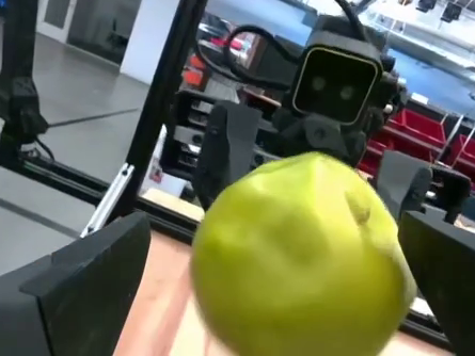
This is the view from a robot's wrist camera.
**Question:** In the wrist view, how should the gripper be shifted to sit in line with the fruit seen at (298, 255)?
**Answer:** Right by 0.2 in, down by 0.0 in

